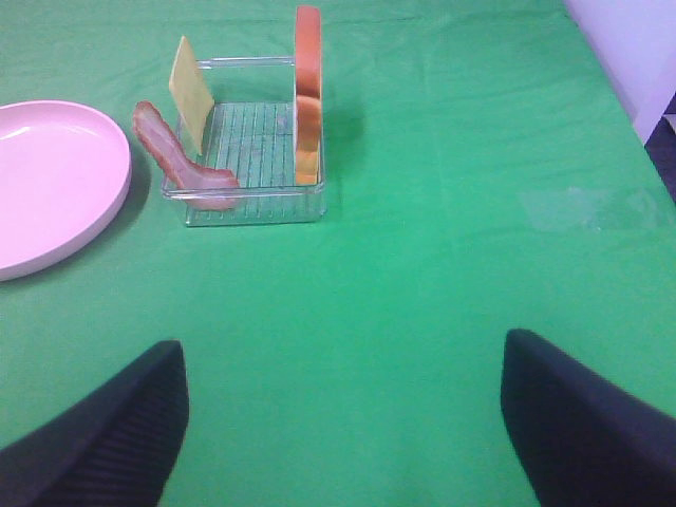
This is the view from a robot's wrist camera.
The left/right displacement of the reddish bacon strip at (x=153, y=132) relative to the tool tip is 138 mm left.
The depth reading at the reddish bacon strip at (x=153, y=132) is 417 mm.
